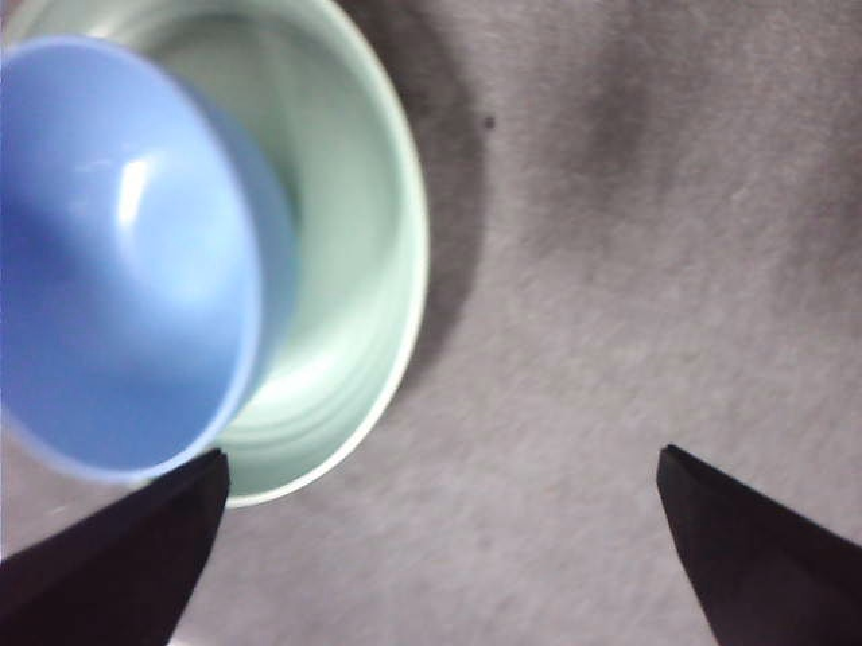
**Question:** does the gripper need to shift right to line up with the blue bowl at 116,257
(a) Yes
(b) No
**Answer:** b

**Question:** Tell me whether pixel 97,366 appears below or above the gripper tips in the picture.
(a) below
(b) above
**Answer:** b

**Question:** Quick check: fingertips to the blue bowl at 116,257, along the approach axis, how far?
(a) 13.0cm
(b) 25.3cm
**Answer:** a

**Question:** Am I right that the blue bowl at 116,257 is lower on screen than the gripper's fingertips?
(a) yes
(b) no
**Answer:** b

